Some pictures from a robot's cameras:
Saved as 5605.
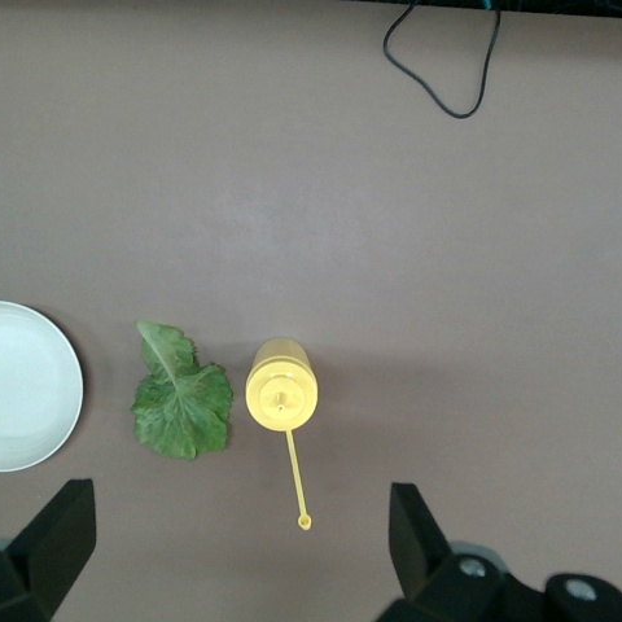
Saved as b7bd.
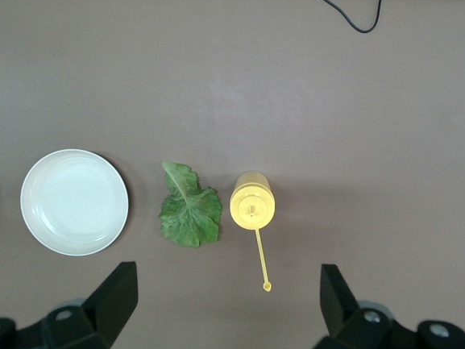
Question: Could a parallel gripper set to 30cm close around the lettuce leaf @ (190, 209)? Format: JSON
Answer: {"result": true}

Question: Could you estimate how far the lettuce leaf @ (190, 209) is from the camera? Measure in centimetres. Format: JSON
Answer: {"result_cm": 57.1}

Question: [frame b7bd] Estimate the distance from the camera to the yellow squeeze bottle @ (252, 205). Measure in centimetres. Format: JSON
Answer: {"result_cm": 41.1}

